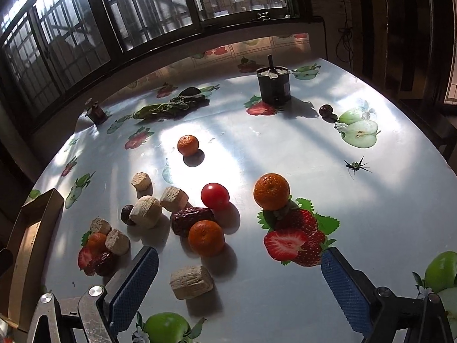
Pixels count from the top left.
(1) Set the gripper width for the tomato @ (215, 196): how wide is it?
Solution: The tomato @ (215, 196): about 2.9 centimetres.
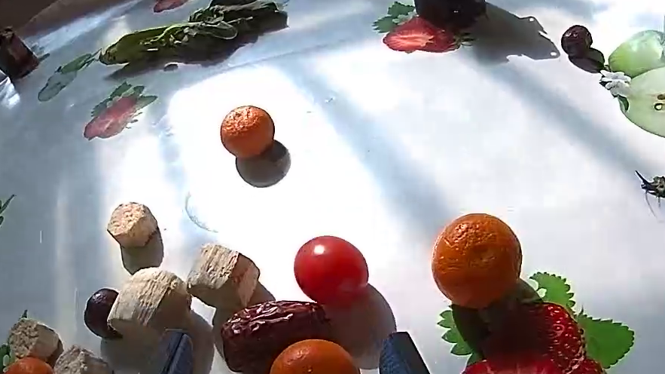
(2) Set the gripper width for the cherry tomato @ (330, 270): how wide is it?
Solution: The cherry tomato @ (330, 270): about 3.0 centimetres.
